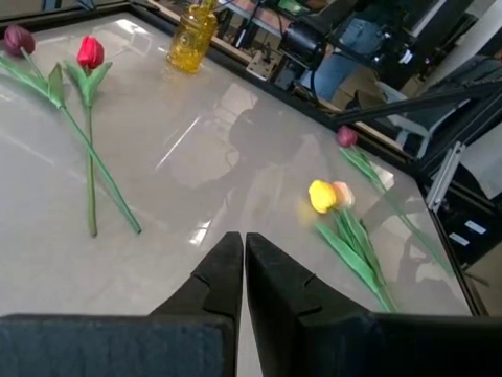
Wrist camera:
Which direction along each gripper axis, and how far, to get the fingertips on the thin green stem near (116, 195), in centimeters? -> 10.7 centimeters left, then 6.0 centimeters down, then 21.0 centimeters forward
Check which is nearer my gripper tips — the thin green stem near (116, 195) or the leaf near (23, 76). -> the thin green stem
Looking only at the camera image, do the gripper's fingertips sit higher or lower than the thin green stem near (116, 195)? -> lower
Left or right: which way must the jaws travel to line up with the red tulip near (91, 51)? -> left
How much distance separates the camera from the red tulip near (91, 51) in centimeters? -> 45.4 centimeters
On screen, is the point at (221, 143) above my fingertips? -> yes
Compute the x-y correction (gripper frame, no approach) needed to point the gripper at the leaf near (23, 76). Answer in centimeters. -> 22.9 centimeters left, then 4.7 centimeters up
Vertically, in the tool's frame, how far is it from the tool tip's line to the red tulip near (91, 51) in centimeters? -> 7.7 centimeters up
